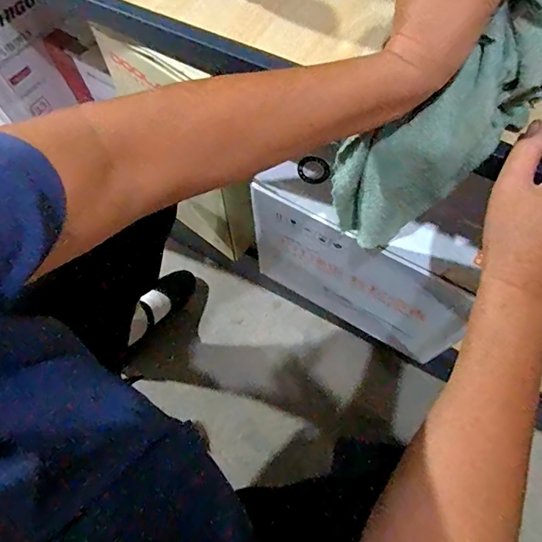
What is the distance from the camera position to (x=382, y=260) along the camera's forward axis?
53.5 centimetres

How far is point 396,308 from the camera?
2.074 ft

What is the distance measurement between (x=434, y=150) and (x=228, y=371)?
0.673 meters

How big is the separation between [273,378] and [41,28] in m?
0.725

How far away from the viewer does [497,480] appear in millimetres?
298

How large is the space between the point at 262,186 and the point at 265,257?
196 mm

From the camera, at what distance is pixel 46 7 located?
58.9 centimetres

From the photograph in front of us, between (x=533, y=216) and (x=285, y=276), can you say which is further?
(x=285, y=276)

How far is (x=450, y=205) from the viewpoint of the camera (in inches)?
19.95

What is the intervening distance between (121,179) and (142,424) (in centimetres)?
18.2

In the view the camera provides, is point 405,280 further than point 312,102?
Yes

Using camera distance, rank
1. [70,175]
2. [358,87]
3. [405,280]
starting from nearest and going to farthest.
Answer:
1. [70,175]
2. [358,87]
3. [405,280]

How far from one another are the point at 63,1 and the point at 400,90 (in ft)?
1.841

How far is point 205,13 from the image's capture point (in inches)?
15.95

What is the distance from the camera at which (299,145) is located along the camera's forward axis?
0.318m

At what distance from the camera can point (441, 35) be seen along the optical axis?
27.9 centimetres

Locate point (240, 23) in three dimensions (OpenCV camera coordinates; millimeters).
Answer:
(-30, -243, 398)

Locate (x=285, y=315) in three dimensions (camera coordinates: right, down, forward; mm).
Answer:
(31, 93, 930)

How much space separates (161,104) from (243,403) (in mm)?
694

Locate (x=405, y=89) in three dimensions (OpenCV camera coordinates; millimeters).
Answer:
(96, -131, 296)

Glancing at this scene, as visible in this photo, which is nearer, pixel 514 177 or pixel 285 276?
pixel 514 177

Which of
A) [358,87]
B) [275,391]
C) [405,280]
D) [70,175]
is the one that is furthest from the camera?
[275,391]

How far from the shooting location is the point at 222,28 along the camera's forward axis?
0.398 metres
